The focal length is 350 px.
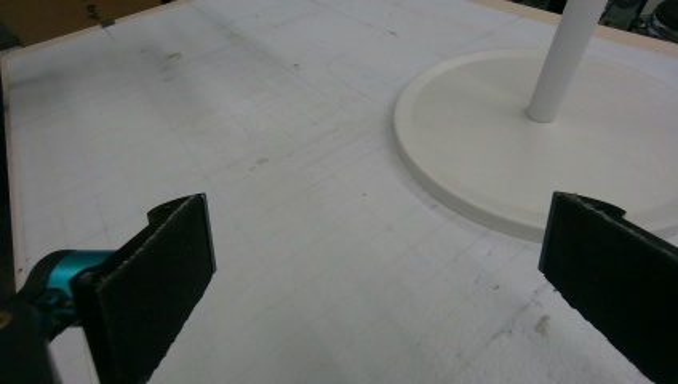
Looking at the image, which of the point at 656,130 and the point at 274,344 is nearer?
the point at 274,344

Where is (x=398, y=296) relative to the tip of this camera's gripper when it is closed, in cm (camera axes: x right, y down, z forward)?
(2.2, 4.6, 6.3)

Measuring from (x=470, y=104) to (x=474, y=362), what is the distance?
18.4 centimetres

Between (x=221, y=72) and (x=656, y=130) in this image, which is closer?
(x=656, y=130)

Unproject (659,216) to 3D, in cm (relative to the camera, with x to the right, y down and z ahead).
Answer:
(16.5, 1.3, 17.8)

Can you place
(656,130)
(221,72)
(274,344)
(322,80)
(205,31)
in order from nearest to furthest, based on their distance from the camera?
1. (274,344)
2. (656,130)
3. (322,80)
4. (221,72)
5. (205,31)

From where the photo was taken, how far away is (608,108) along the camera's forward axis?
9.66 inches

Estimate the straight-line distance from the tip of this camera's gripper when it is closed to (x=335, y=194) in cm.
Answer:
11.6

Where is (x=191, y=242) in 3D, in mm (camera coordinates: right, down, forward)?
(-33, 11, 78)

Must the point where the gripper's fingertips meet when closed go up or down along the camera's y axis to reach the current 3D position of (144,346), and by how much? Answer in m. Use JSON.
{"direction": "down", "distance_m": 0.021}

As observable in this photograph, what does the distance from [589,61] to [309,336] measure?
0.304 metres

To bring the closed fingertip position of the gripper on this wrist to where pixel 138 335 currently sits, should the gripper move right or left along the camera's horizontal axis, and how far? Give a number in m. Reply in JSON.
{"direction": "left", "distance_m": 0.044}

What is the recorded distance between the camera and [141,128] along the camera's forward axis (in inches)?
11.98

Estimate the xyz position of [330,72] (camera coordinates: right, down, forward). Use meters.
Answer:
(-0.008, -0.116, 0.340)

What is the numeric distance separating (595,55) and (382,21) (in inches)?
8.74

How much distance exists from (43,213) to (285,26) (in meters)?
0.326

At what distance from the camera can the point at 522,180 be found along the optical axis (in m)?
0.207

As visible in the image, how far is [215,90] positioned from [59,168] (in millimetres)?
145

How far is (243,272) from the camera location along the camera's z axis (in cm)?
19.3

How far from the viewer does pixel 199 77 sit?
362 mm

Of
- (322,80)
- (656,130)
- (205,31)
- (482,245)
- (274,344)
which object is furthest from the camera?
(205,31)

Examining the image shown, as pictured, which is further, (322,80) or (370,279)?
(322,80)

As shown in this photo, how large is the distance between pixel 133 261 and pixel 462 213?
0.182 meters

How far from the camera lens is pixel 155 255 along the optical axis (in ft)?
0.218

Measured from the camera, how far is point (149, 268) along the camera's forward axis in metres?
0.064

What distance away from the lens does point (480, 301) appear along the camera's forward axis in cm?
16.9

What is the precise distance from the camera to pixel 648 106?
0.242 metres
